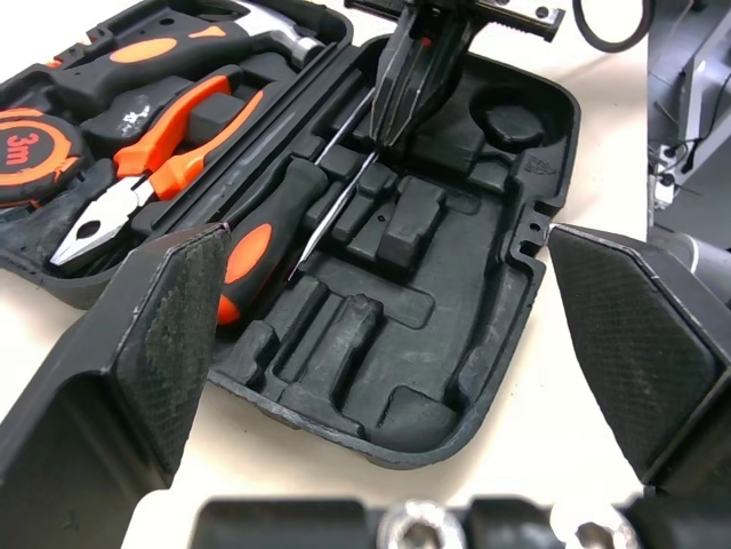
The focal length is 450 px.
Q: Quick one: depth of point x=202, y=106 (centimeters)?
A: The distance between the lens and point x=202, y=106 is 22.6 centimeters.
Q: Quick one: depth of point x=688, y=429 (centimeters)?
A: The distance between the lens and point x=688, y=429 is 6.0 centimeters.
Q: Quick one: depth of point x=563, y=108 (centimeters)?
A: The distance between the lens and point x=563, y=108 is 24.4 centimeters.
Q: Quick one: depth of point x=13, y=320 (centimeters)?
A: The distance between the lens and point x=13, y=320 is 20.6 centimeters.
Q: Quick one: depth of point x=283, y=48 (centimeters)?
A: The distance between the lens and point x=283, y=48 is 26.3 centimeters.
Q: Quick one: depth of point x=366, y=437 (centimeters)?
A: The distance between the lens and point x=366, y=437 is 15.9 centimeters.
